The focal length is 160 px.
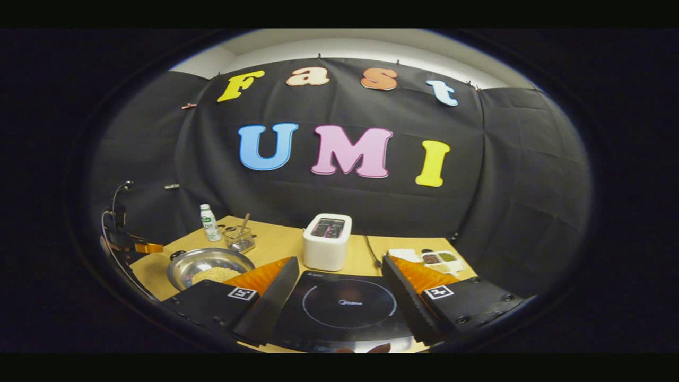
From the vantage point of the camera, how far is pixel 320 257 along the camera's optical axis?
0.40 m

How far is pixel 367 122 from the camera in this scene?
0.69m

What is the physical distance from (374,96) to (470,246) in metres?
1.14

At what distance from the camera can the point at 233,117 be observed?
623mm

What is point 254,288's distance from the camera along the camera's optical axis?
0.08 metres

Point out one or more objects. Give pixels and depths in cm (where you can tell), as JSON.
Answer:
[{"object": "cooktop", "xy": [344, 307], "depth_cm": 27.2}, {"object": "pot", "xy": [209, 262]}]

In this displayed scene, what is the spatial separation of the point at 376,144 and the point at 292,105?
20.80 inches

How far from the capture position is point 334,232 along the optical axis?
44.2 cm

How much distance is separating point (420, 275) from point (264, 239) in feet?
2.11

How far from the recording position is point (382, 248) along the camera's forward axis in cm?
59.8

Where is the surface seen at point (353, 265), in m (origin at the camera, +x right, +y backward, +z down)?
(0.044, -0.477, 0.223)

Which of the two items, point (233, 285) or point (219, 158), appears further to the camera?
point (219, 158)

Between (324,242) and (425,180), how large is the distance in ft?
2.16

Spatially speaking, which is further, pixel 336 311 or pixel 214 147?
pixel 214 147

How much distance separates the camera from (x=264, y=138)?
0.75 meters

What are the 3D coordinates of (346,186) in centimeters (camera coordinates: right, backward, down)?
(3.2, -80.7, -9.8)

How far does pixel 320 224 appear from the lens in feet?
1.63

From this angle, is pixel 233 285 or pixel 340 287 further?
pixel 340 287
